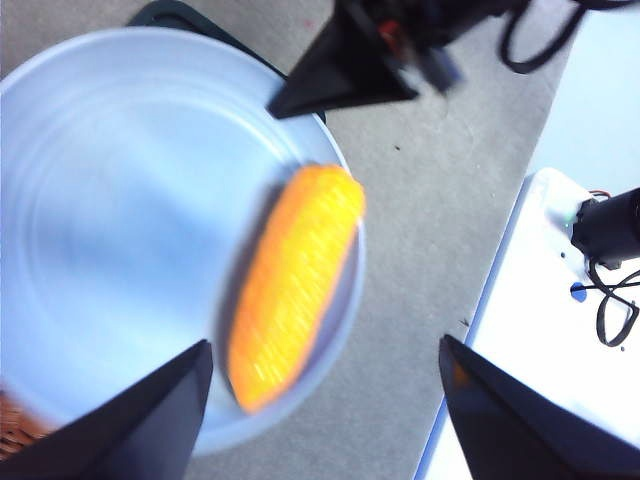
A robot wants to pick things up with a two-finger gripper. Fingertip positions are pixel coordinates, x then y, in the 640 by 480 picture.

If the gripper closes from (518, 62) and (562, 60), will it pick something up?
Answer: Yes

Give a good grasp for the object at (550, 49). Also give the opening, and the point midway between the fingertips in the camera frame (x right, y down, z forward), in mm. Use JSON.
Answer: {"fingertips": [[531, 49], [548, 71]], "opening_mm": 30, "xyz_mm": [224, -191, 483]}

